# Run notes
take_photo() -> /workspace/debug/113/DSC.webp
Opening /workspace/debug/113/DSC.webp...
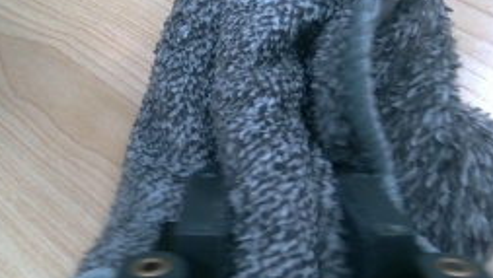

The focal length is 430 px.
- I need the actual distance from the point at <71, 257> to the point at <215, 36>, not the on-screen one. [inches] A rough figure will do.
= 3
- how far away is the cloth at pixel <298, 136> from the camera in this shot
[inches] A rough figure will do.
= 4
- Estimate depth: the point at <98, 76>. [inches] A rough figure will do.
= 6
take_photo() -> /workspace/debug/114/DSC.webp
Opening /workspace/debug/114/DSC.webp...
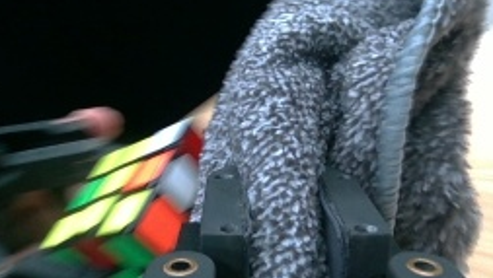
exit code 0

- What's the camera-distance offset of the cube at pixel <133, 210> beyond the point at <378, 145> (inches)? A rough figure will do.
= 2
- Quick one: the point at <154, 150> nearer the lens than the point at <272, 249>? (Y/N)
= N
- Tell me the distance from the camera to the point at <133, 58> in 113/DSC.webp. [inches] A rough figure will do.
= 6
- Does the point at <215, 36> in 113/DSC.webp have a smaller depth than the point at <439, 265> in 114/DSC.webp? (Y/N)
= N
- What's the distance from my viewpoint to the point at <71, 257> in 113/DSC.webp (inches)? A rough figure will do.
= 5
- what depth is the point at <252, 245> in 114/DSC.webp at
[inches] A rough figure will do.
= 3
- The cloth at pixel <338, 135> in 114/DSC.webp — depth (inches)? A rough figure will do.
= 4
